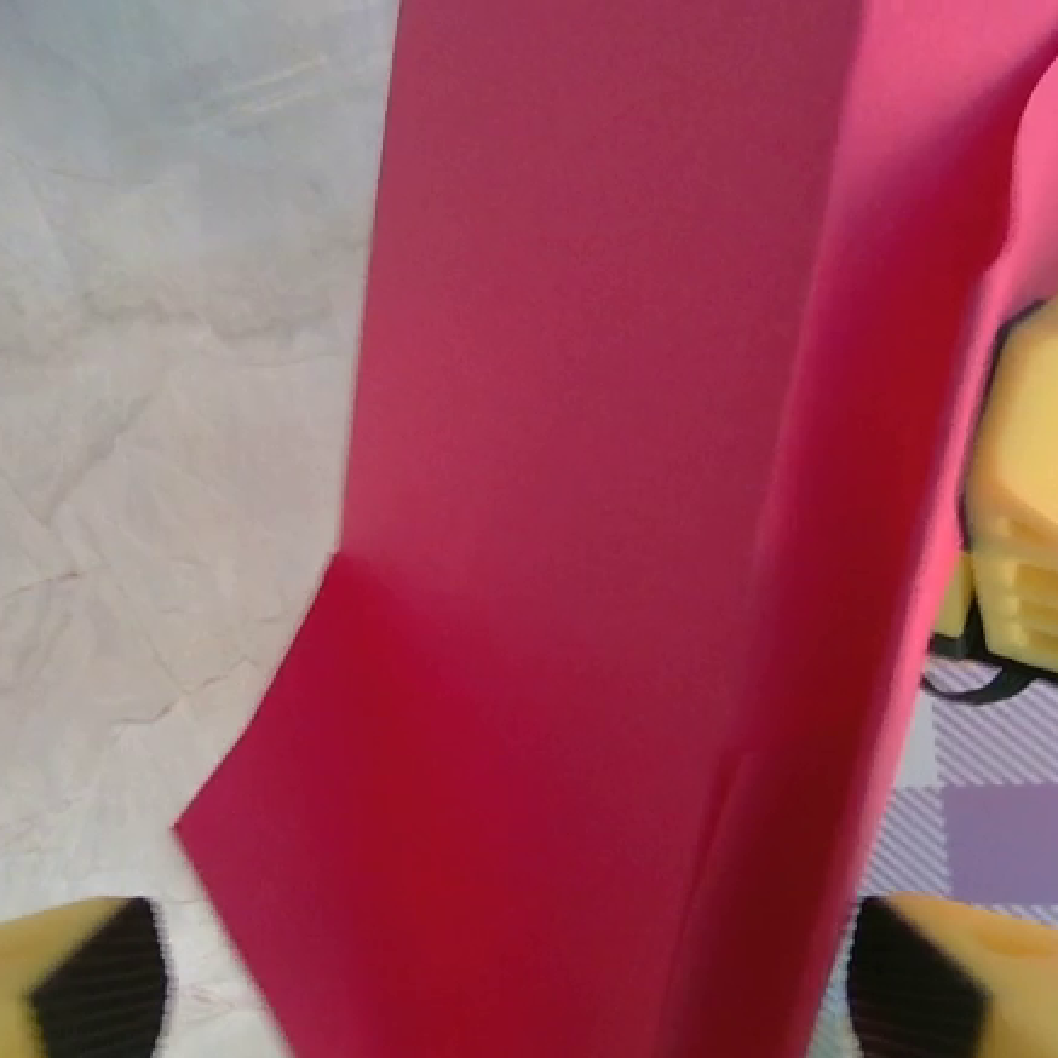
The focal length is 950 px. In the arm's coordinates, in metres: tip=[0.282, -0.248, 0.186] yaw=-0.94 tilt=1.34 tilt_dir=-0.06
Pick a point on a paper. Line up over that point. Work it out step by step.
Paper: pixel (630, 606)
Where the gripper would land: (502, 943)
Error right in the image ≈ -0.011 m, after correcting for the viewing angle (in raw pixels, the point is right of the landing spot)
Error up in the image ≈ 0.029 m
Image right, in the arm's axes = (cos(yaw), sin(yaw)) = (cos(-0.94), sin(-0.94)) = (0.590, -0.808)
Image up, in the arm's axes = (-sin(yaw), cos(yaw)) = (0.808, 0.590)
Move = error right × image right + error up × image up = -0.011 × (0.590, -0.808) + 0.029 × (0.808, 0.590) = (0.017, 0.026) m
Target = tip + move = (0.282, -0.248) + (0.017, 0.026) = (0.299, -0.222) m
Distance to move = √(0.017² + 0.026²) = 0.031 m
Lined up before the move (within 0.02 m)? 0.031 ≥ 0.02, so no
